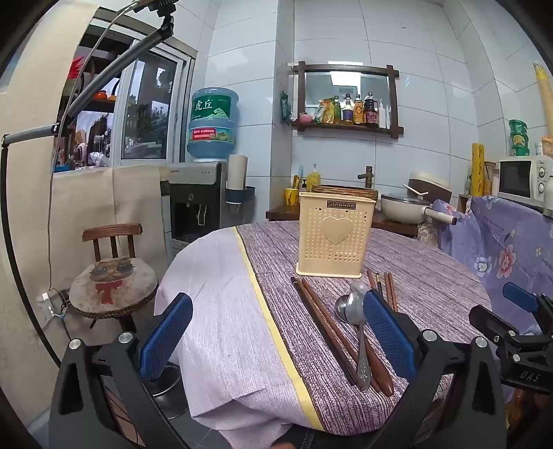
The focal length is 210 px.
I'm wondering whether the cream perforated utensil holder is less wide than 10 centimeters.
A. No B. Yes
A
I want to know how far the cream perforated utensil holder is from the camera.
A. 11 centimeters B. 37 centimeters C. 69 centimeters D. 20 centimeters
B
